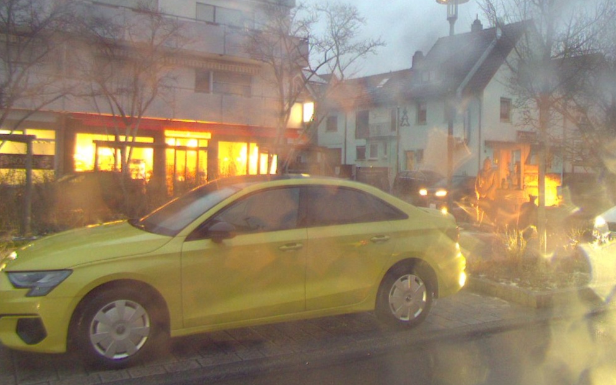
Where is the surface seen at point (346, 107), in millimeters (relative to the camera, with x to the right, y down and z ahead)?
(3062, -6501, 47929)

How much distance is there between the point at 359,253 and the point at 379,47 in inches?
257

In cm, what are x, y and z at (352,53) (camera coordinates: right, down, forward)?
(84, -249, 1131)

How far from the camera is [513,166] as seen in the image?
51.5ft

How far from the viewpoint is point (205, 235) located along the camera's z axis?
5.14 metres

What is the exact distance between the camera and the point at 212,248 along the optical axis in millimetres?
5111

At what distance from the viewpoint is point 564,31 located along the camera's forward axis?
7617 millimetres

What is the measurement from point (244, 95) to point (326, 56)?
1628cm

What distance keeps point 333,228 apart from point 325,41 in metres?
6.88

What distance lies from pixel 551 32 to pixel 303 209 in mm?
4661

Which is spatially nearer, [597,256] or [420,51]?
[597,256]

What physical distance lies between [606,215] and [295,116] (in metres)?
19.8

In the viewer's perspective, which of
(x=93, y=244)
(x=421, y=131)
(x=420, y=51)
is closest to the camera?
(x=93, y=244)

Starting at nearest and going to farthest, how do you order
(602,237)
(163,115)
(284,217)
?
(284,217) → (602,237) → (163,115)

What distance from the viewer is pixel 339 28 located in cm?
1027

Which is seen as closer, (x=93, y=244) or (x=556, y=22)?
(x=93, y=244)

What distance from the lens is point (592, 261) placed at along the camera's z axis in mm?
8356

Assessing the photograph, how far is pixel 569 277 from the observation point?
7.71 meters

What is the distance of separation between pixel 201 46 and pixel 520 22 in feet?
64.5

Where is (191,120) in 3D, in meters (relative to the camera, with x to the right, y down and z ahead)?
(-4.79, -2.89, 25.80)

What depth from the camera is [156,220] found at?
198 inches

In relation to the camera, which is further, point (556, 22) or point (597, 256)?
point (597, 256)

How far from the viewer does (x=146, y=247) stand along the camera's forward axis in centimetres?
495
